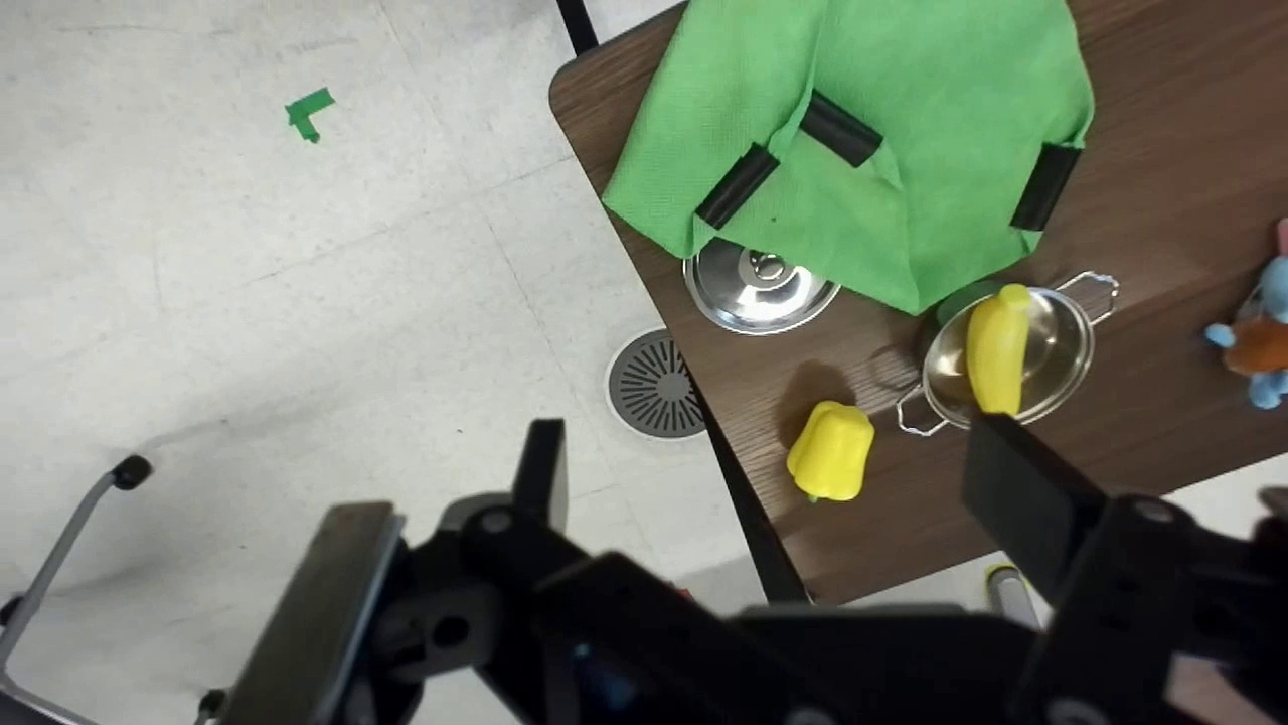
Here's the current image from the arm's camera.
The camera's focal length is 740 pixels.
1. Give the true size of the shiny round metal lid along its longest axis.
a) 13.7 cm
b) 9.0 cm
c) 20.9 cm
b
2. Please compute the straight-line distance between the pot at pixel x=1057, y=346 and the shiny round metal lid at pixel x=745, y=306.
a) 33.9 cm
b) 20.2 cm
b
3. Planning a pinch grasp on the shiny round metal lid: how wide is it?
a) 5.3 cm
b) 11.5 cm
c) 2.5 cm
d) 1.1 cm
a
